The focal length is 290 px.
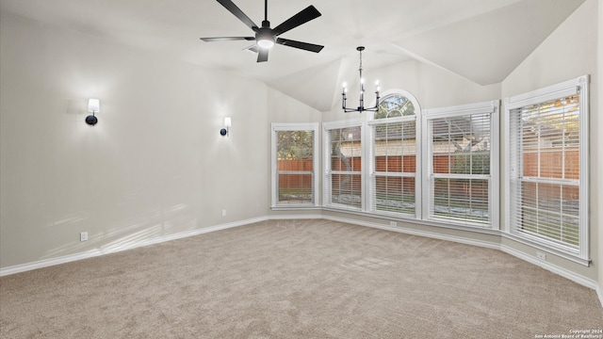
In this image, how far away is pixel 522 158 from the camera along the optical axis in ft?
13.1

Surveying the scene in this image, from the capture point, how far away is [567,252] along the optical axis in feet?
10.6

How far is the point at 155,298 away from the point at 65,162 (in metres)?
2.40

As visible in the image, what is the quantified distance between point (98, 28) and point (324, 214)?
5050mm

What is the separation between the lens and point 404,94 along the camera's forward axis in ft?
17.2

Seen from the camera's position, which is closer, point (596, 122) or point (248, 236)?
point (596, 122)

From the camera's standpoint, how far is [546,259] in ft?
11.6

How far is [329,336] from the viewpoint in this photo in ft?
7.13

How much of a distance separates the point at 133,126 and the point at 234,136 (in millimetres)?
1836

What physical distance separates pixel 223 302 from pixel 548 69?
4.47 meters

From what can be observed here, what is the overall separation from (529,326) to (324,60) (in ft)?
14.3

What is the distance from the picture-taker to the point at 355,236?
198 inches

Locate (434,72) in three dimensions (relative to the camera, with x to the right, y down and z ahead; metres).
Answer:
(2.23, -1.63, 4.89)

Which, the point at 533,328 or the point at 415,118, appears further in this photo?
the point at 415,118

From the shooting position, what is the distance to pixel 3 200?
11.2 feet

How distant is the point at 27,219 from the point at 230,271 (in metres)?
2.57

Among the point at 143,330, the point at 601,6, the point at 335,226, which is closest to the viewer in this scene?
the point at 143,330

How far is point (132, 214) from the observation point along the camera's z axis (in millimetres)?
4477

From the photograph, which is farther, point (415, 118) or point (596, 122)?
point (415, 118)

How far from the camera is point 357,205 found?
6.08 meters

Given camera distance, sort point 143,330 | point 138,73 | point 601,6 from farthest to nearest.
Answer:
point 138,73 > point 601,6 > point 143,330

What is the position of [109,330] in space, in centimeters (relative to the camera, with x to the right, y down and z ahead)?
(-149, 125, 227)

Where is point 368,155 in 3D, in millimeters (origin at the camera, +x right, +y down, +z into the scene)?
(1334, -271, 5801)
